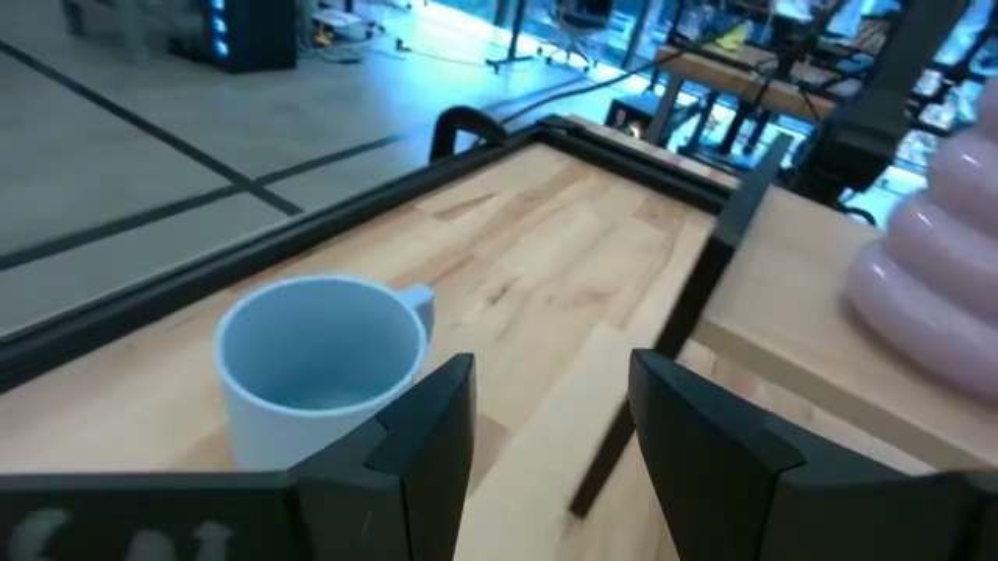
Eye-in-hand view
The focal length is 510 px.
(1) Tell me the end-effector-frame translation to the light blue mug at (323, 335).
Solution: 105mm to the left / 59mm down / 142mm forward
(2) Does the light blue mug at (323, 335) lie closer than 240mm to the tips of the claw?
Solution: yes
